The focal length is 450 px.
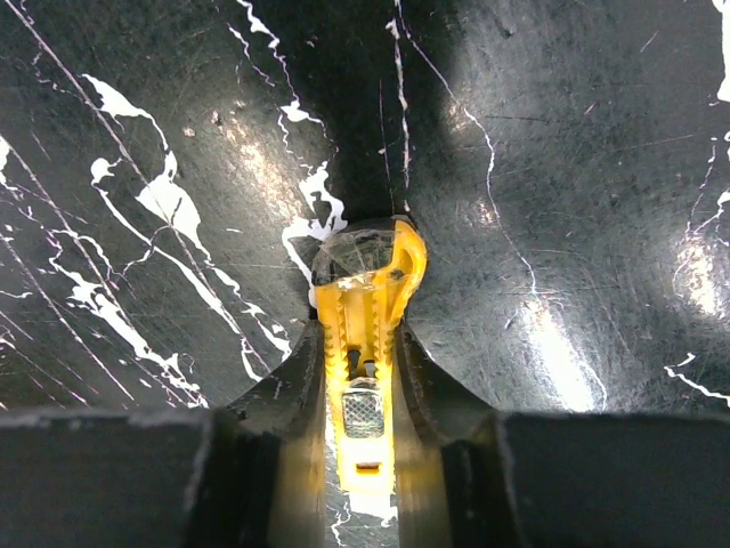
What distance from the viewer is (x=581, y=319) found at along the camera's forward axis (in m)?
0.15

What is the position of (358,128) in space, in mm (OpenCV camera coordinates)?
(-3, -38, 114)

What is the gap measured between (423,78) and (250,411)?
8.5cm

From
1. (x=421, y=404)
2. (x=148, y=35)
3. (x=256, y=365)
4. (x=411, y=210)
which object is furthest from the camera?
(x=256, y=365)

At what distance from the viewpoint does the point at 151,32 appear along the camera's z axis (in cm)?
10.2

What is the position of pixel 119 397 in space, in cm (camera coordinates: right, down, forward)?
(-9.7, 4.6, 17.2)

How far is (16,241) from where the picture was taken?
0.13 metres

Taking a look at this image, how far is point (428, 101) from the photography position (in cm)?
11.0

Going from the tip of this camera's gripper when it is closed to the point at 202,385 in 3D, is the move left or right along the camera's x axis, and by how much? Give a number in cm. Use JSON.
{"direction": "left", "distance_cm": 6.1}

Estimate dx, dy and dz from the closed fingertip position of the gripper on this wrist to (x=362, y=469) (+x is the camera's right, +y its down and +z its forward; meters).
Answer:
(-0.001, 0.056, 0.026)

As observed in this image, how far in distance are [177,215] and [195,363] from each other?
60mm

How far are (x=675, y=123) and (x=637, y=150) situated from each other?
0.01 meters

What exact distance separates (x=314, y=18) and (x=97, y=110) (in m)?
0.06

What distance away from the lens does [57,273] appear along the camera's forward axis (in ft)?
0.46

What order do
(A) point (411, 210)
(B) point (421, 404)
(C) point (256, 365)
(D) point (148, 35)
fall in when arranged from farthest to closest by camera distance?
(C) point (256, 365)
(A) point (411, 210)
(D) point (148, 35)
(B) point (421, 404)

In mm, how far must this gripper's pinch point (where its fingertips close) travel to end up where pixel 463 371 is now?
41

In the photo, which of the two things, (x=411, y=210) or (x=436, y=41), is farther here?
(x=411, y=210)

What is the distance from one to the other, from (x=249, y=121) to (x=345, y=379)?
0.274ft

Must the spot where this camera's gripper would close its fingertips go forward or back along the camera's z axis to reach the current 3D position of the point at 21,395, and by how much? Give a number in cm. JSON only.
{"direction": "forward", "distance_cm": 2.3}

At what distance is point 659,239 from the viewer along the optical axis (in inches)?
5.15

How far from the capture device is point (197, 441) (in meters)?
0.04

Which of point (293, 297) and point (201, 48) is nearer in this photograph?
point (201, 48)

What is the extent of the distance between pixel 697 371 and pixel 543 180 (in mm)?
102

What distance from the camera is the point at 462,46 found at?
0.10 meters

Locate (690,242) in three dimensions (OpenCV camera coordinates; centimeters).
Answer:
(9.5, -1.1, 13.1)

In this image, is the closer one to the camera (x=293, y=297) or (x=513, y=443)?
(x=513, y=443)

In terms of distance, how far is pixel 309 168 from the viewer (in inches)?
4.74
